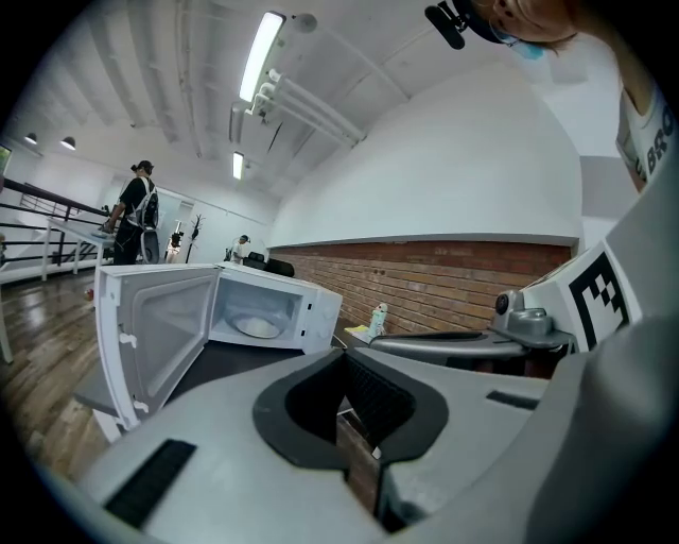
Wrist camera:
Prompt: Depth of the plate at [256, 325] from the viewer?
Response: 505 mm.

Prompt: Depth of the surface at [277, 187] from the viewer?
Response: 4016 mm.

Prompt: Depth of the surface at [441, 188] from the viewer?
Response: 776 mm.

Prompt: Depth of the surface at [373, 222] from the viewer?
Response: 1169 mm.

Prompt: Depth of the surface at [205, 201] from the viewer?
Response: 3438 mm.

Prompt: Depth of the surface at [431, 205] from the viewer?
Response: 817 mm.

